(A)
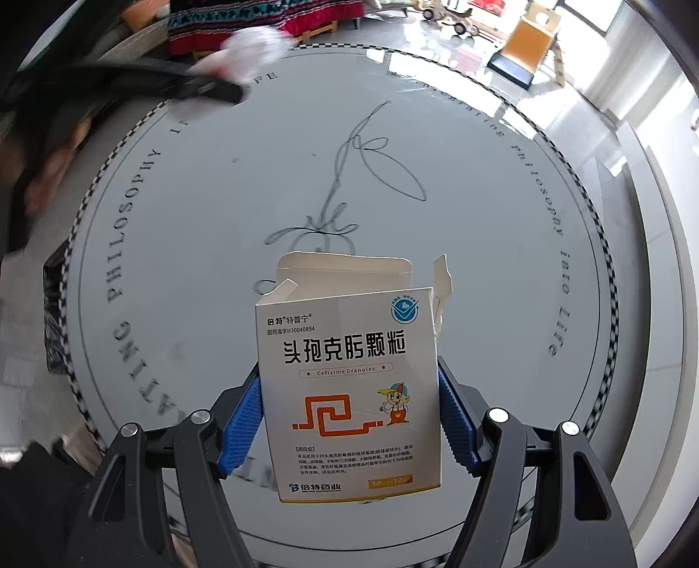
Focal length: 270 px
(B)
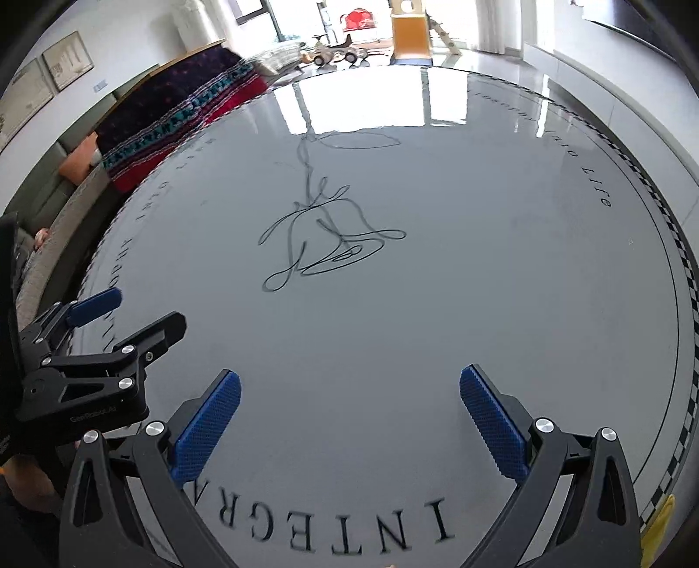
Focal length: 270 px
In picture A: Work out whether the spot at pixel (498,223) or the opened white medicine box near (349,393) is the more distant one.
The spot at pixel (498,223) sits farther back.

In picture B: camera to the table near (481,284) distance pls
Approximately 13 centimetres.

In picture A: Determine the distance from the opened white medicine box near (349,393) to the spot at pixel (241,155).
I get 25 centimetres.

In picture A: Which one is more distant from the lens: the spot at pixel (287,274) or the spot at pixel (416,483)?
That would be the spot at pixel (287,274).

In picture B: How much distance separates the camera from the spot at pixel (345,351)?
That's 13 centimetres.

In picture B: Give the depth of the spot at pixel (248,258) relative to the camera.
I'd estimate 17 centimetres.

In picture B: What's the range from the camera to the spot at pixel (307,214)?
The spot at pixel (307,214) sits about 18 centimetres away.

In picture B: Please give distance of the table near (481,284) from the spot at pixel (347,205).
10 centimetres

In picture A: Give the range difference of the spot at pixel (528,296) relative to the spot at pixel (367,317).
About 11 centimetres further away.

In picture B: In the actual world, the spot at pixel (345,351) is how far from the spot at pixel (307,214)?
That's roughly 10 centimetres.

